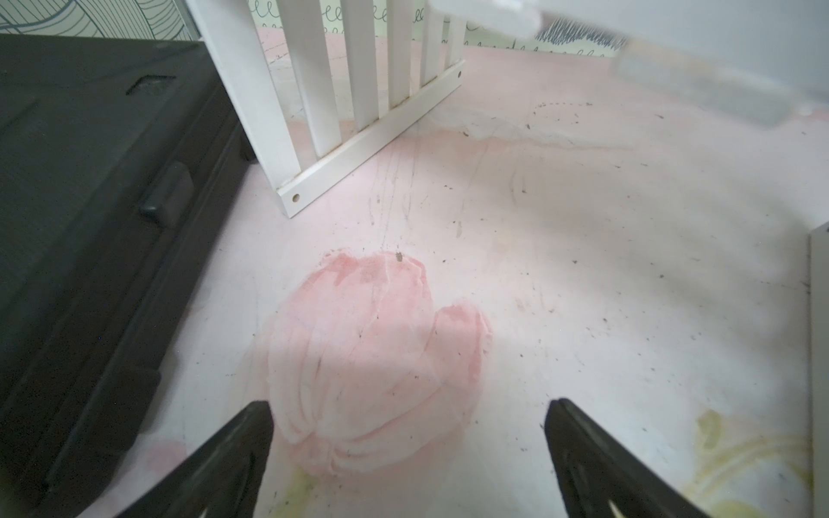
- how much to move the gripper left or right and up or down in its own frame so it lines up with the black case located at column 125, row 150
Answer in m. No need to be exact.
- Move 0.13 m left and 0.07 m up.
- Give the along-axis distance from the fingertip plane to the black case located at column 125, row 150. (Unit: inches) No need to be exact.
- 3 in along the approach axis.
